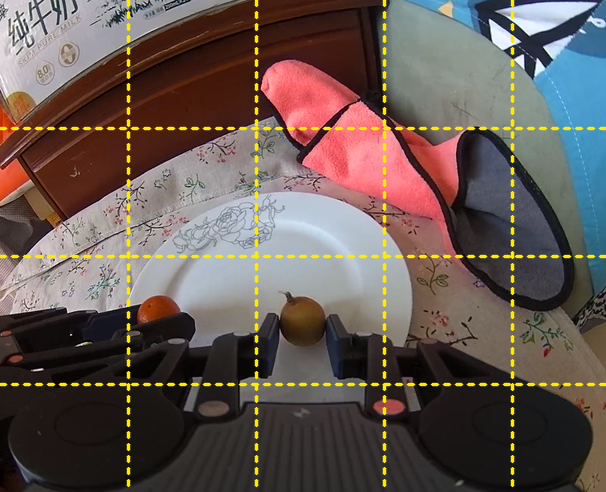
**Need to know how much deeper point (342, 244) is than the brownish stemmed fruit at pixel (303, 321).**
about 0.080 metres

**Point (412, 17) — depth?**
about 0.203 metres

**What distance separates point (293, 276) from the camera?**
about 0.207 metres

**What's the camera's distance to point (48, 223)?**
about 0.431 metres

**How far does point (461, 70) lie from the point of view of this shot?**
about 0.182 metres

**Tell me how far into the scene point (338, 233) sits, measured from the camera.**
about 0.221 metres

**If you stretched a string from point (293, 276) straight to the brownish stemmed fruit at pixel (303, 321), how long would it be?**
about 0.074 metres

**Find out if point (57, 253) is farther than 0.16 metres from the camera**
yes

